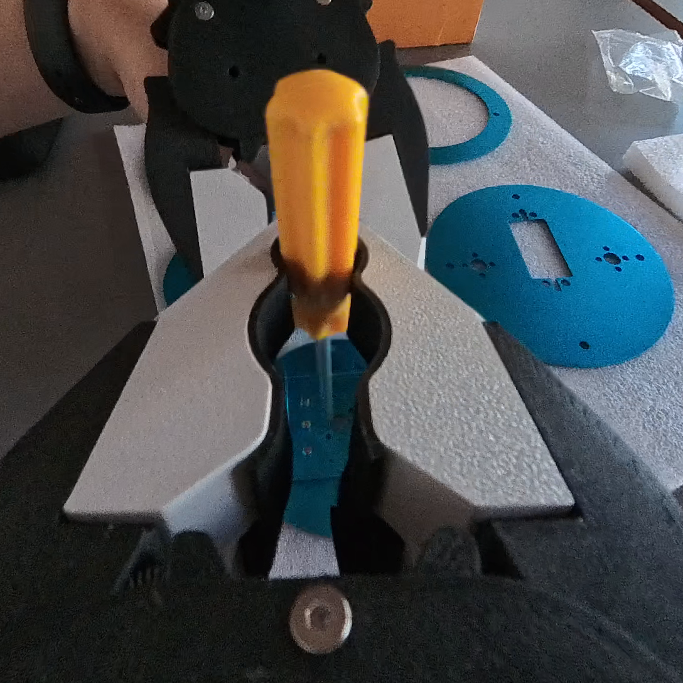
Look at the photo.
<question>Is it more than 0.037 m from the camera to the orange-handled screwdriver near (316, 173)? (yes/no)</question>
<answer>yes</answer>
<question>Is the plastic bag near (647, 63) less than 0.6 m out from the lens? (yes/no)</question>
<answer>yes</answer>
<question>Which is nearer in depth, point (226, 366) or the rectangular cut-out near (542, 250)?</question>
<answer>point (226, 366)</answer>
<question>Work out how far point (519, 119) is from the camera's viewpoint.</question>
<answer>approximately 0.329 m</answer>
<question>Which is nearer to the camera, would you say: point (672, 279) or point (321, 122)?</question>
<answer>point (321, 122)</answer>
